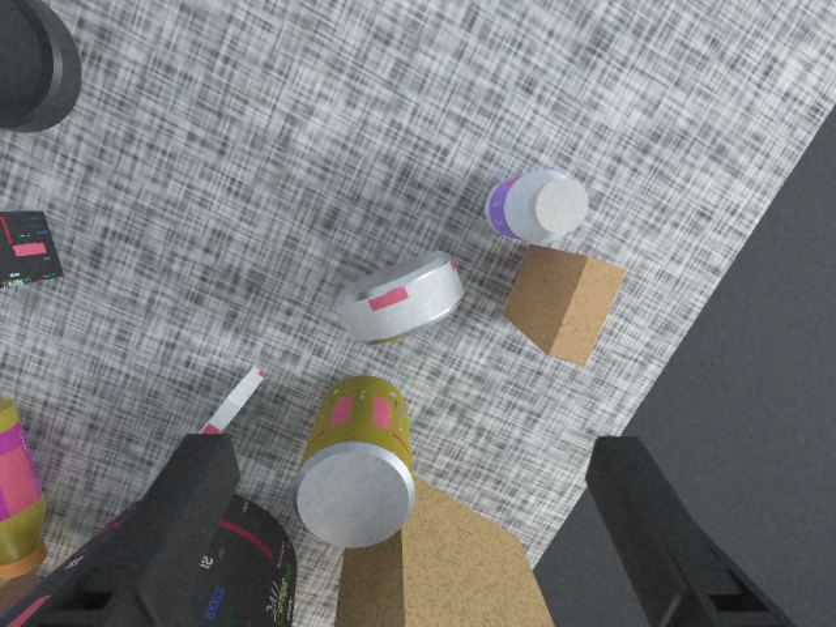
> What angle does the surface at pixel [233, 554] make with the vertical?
7°
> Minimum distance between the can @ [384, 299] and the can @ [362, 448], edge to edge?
4 centimeters
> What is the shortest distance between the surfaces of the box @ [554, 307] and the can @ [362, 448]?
11 centimeters
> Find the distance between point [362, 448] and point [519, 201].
17 centimeters
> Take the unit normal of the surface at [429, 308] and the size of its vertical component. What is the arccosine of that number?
21°
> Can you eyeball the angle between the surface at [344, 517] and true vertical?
90°
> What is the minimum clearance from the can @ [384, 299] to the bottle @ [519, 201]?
4 centimeters
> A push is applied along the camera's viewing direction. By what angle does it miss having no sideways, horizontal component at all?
14°
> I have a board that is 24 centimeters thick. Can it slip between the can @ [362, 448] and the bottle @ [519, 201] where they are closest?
No
